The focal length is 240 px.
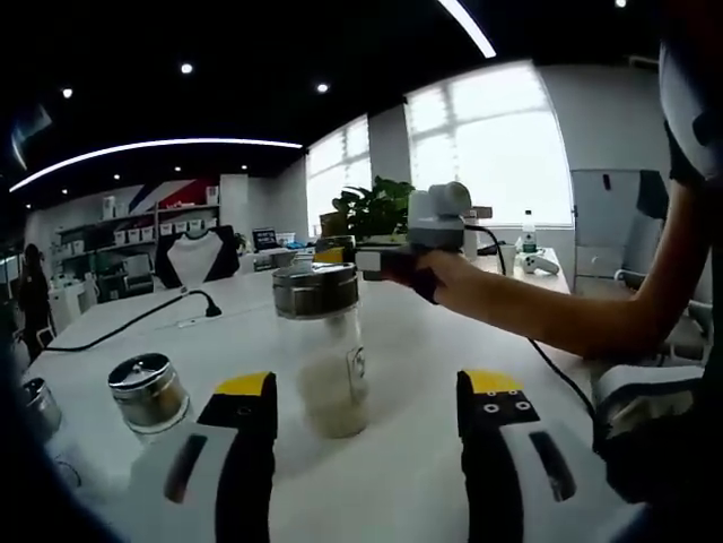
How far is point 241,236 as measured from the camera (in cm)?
274.6

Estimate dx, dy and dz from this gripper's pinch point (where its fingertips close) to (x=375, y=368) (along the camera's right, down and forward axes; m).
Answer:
(0.009, 0.055, 0.118)

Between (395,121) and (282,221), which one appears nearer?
(395,121)

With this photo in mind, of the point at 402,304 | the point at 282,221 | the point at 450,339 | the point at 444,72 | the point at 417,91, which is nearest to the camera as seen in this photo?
the point at 450,339

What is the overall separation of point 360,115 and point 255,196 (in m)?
3.001

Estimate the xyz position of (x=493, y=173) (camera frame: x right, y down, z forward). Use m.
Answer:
(1.185, -0.922, 1.925)

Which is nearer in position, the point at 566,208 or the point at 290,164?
the point at 566,208

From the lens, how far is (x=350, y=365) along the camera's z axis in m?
0.136

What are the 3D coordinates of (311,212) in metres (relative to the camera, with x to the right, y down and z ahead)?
(-1.046, -1.041, 4.108)

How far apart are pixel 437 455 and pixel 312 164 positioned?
444.6cm

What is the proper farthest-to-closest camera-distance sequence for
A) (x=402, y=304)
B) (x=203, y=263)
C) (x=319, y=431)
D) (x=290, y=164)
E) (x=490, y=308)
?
(x=290, y=164)
(x=203, y=263)
(x=402, y=304)
(x=490, y=308)
(x=319, y=431)

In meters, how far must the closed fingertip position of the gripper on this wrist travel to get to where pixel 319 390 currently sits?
0.039

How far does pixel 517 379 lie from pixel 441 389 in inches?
3.12

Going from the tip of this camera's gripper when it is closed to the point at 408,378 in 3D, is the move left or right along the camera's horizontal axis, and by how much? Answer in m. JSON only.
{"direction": "right", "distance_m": 0.041}

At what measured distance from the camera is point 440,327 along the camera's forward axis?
33.6 centimetres

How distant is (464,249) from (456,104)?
2.023 meters

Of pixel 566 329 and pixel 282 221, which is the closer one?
pixel 566 329

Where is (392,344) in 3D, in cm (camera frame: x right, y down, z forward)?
(3.0, 9.6, 29.5)

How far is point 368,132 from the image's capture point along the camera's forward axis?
285.0cm

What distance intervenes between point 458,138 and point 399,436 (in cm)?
261.2

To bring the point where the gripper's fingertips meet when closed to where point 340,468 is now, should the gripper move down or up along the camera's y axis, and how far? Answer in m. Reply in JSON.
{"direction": "down", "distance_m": 0.076}

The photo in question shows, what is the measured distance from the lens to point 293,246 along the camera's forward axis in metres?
3.232

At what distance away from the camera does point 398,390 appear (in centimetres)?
19.8

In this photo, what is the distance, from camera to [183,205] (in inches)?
136.29

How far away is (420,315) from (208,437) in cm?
37.7

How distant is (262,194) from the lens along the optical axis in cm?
474.9

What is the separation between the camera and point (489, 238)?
2033 mm
